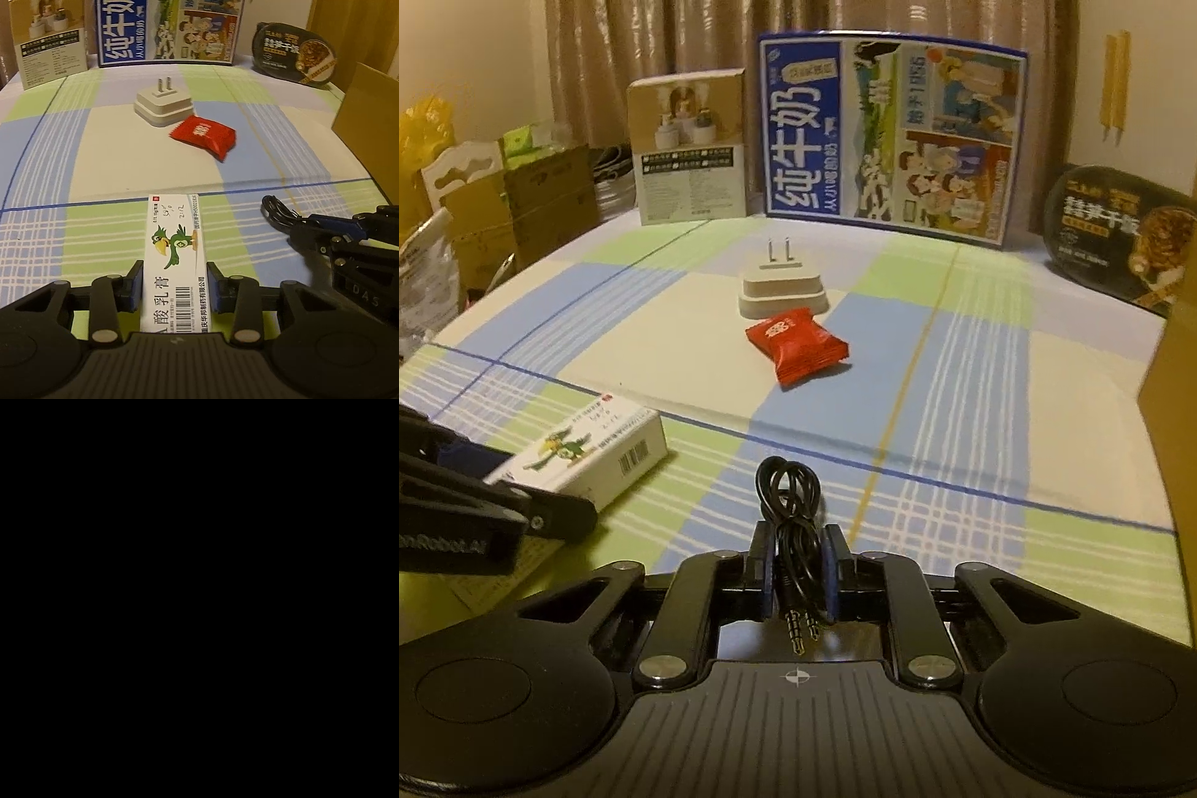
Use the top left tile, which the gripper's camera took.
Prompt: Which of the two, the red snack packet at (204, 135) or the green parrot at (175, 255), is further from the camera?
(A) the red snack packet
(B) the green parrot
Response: (A) the red snack packet

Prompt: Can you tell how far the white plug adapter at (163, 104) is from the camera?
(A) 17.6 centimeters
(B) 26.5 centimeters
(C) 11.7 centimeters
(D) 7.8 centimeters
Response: (B) 26.5 centimeters

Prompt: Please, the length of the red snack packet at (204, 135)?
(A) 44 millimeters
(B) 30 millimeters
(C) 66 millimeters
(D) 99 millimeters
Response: (C) 66 millimeters

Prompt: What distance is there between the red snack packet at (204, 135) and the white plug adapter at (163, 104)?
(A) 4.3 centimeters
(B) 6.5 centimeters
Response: (B) 6.5 centimeters

